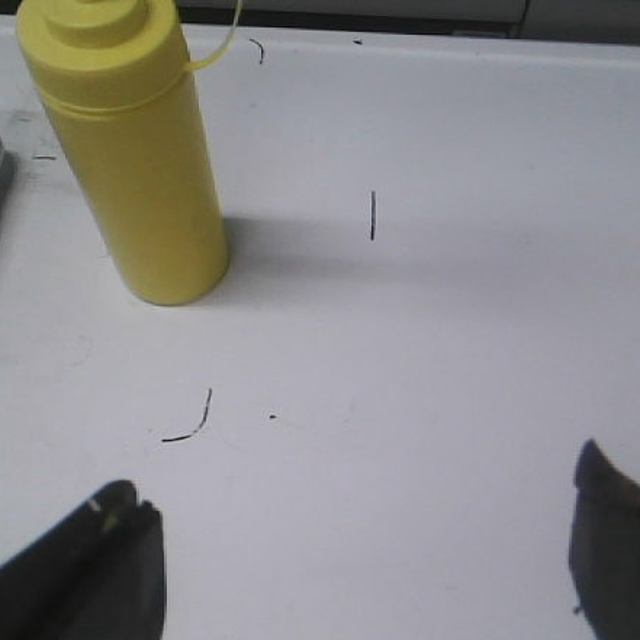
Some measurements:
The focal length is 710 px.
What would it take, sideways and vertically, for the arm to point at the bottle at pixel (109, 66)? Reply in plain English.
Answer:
Needs 9.2 cm left and 6.9 cm up to point at the bottle.
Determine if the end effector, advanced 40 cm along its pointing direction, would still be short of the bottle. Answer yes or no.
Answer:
No.
